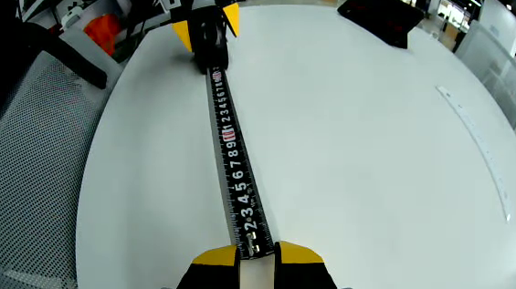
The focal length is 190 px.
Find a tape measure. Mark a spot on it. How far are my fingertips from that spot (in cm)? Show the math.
Where the fingertips would meet: at (263, 237), depth: about 12.5 cm
Tape measure: at (247, 217), depth: about 12.7 cm
Forward = object depth - fingertip depth = 12.7 - 12.5 = 0.2 cm
Right of the fingertips: about -1.2 cm
Down from the fingertips: about -1.5 cm
Distance = sqrt(forward^2 + right^2 + down^2) = sqrt(0.2^2 + (-1.2)^2 + (-1.5)^2) = 1.9 cm
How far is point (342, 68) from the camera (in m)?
0.245
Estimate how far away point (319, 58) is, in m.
0.260
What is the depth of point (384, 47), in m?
0.303
